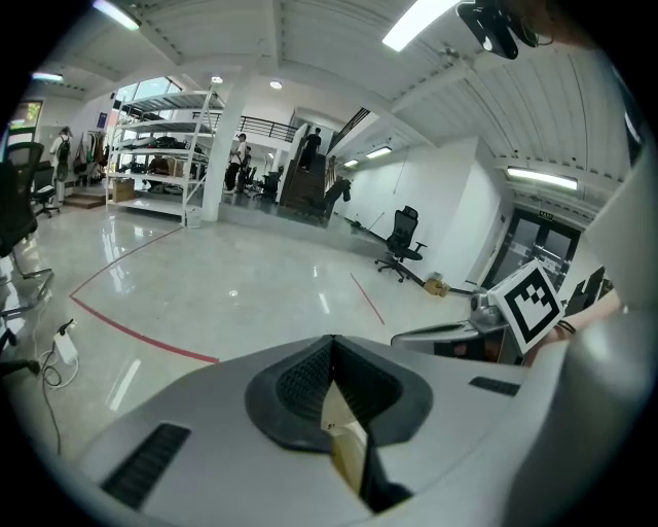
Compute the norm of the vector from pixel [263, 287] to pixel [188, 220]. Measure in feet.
5.5 feet

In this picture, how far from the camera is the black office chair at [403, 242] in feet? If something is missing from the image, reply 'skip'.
8.3 feet

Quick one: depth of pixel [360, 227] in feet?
15.0 feet

